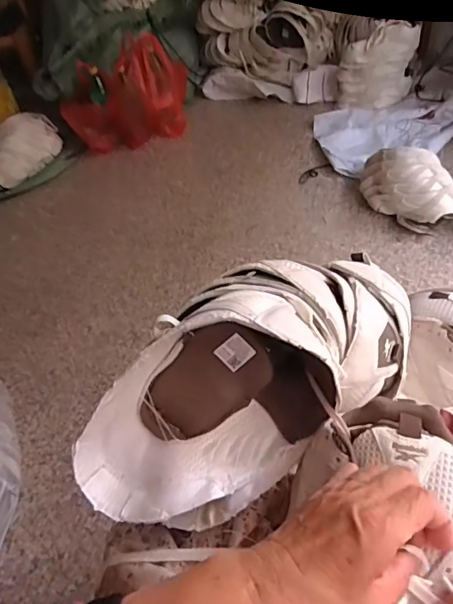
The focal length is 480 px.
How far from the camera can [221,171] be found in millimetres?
1453

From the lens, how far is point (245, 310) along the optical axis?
35.2cm

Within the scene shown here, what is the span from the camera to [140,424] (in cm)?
39.1

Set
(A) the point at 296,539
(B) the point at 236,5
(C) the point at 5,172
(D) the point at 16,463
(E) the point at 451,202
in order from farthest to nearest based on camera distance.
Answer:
(B) the point at 236,5
(C) the point at 5,172
(E) the point at 451,202
(D) the point at 16,463
(A) the point at 296,539

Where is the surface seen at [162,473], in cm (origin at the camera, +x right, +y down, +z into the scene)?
(-5.0, 13.5, 37.8)

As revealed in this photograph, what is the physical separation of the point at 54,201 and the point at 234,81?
0.768 m

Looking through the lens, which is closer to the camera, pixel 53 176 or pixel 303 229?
pixel 303 229

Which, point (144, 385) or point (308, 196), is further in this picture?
point (308, 196)

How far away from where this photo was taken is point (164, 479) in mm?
375

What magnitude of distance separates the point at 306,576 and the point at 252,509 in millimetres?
149

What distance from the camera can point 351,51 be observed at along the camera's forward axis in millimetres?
1471

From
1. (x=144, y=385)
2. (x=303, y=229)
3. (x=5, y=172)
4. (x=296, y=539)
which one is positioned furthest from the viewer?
(x=5, y=172)

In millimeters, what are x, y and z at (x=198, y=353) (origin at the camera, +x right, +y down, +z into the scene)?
(-23, 42, 392)

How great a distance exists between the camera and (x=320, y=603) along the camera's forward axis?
0.829 feet

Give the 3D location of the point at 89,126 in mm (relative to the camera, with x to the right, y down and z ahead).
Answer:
(-433, -554, 1524)

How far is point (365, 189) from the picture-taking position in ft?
3.955

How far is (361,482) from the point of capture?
30.9cm

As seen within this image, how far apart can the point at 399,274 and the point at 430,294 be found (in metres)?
0.581

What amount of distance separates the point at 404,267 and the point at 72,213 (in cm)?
92.5

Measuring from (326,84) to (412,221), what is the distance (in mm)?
705

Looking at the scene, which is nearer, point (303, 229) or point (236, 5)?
point (303, 229)

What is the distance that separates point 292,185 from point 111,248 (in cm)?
52.8

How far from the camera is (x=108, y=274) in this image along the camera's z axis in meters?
1.207
